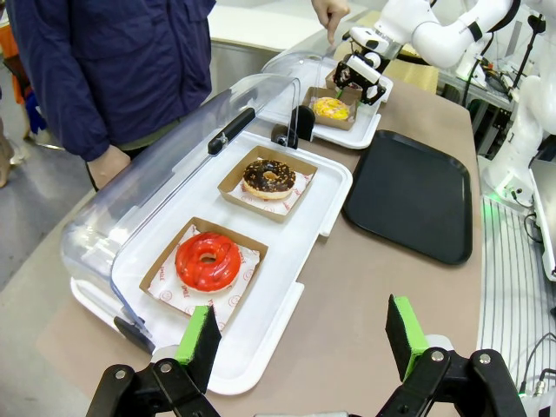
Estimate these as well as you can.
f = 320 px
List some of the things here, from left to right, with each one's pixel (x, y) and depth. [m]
1. clear plastic display case: [112, 242], 0.273 m
2. red donut: [208, 261], 0.428 m
3. cardboard tray: [234, 176], 0.551 m
4. chocolate donut: [266, 179], 0.551 m
5. clear plastic display case: [311, 69], 0.954 m
6. cardboard tray: [329, 82], 0.843 m
7. yellow donut: [334, 109], 0.730 m
8. cardboard tray: [351, 97], 0.769 m
9. black tray: [405, 191], 0.609 m

